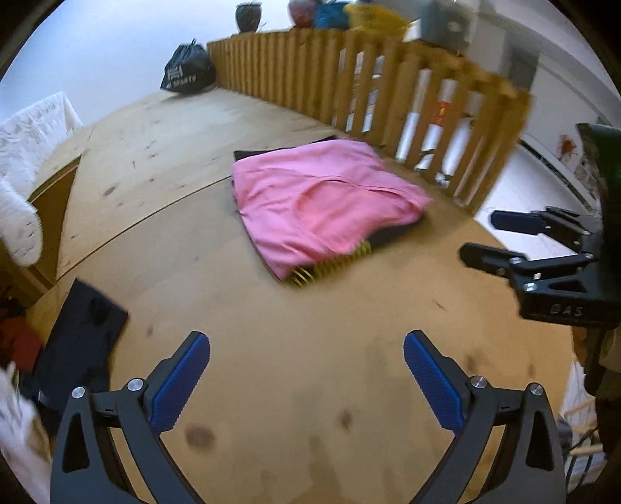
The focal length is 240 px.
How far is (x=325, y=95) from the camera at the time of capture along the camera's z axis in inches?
19.91

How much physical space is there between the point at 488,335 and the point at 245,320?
0.301 meters

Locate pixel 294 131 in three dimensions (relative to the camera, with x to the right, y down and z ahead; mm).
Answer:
(-33, -319, 515)

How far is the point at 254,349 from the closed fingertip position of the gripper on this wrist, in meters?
0.111

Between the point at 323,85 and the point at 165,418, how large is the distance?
674 millimetres

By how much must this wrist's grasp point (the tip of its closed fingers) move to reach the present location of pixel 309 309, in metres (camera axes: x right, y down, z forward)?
(0.001, 0.014, 0.116)

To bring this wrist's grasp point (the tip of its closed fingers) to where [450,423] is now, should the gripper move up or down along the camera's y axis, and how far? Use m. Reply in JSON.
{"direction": "down", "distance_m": 0.025}

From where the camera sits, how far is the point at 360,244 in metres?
0.286

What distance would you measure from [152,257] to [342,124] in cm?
51.7

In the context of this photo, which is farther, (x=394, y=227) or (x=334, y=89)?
(x=334, y=89)

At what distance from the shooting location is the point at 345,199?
0.310 m

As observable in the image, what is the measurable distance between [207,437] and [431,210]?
17.62 inches

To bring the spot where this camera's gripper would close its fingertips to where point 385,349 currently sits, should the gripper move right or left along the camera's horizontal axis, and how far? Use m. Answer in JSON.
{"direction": "right", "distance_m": 0.080}

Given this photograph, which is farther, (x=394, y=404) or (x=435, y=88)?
(x=435, y=88)

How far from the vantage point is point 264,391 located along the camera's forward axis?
19.2 cm

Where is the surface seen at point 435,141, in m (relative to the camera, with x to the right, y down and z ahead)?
(0.248, -0.235, 0.370)

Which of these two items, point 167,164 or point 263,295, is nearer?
point 263,295

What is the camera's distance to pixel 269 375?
0.664 feet

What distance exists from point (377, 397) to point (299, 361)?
0.084 meters

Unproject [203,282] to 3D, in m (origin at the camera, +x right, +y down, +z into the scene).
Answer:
(-0.120, 0.023, 0.256)

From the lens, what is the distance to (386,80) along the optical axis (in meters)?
0.362

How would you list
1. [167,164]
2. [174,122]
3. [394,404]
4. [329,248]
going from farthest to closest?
[174,122] > [167,164] > [329,248] > [394,404]

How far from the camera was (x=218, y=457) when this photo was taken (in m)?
0.148

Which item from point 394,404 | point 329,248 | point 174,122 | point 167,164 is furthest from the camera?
point 174,122

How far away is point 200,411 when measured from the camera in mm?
172

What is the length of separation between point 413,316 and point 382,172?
238 millimetres

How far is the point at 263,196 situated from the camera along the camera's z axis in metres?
0.302
